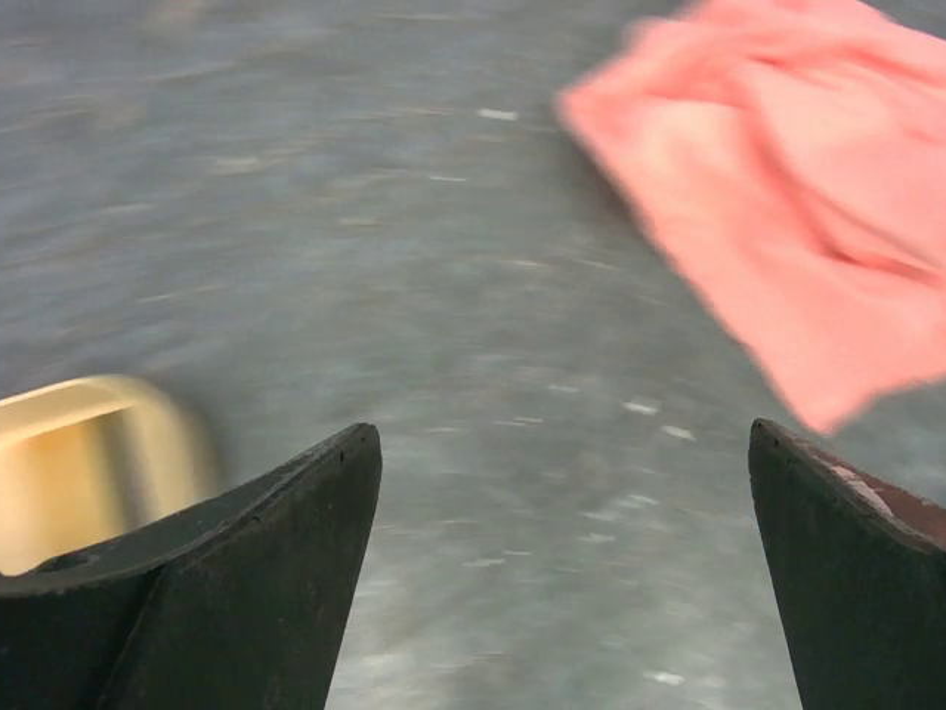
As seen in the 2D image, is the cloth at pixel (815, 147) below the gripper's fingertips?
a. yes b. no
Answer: b
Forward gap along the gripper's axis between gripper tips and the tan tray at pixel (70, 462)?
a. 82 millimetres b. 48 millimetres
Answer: a
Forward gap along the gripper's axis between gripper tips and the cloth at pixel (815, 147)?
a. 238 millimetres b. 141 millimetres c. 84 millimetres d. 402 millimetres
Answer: a
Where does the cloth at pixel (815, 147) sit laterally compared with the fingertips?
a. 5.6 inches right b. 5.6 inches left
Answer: a
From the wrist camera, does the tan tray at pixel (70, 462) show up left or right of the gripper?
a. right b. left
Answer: b
